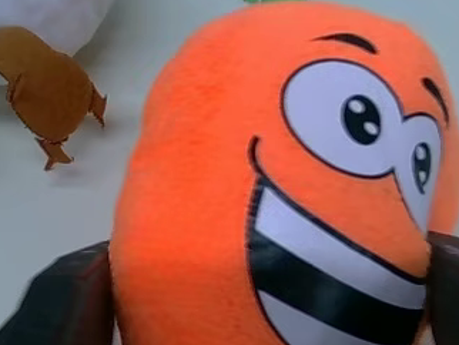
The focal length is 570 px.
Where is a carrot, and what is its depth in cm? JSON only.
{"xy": [207, 224], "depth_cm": 8.1}
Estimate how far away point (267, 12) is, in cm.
10.1
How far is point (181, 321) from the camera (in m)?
0.080
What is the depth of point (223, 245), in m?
0.079
